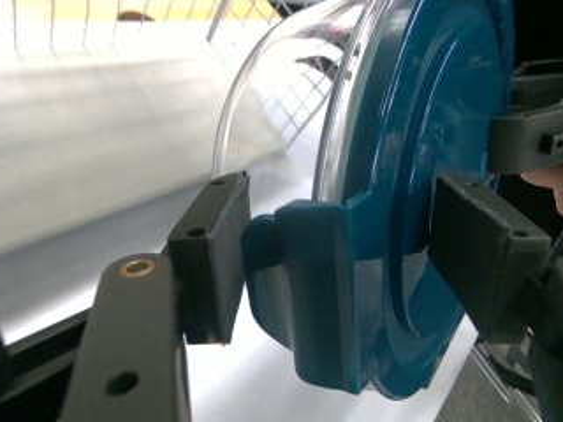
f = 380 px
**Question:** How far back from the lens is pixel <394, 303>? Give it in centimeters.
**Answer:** 10.3 cm

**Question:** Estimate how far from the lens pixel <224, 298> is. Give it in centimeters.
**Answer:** 8.2 cm

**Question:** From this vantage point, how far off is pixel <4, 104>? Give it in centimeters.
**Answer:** 29.0 cm

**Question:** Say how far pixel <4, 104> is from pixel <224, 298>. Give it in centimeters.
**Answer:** 29.4 cm

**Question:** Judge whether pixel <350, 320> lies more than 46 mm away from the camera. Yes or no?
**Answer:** yes

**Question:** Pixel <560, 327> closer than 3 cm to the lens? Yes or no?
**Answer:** no

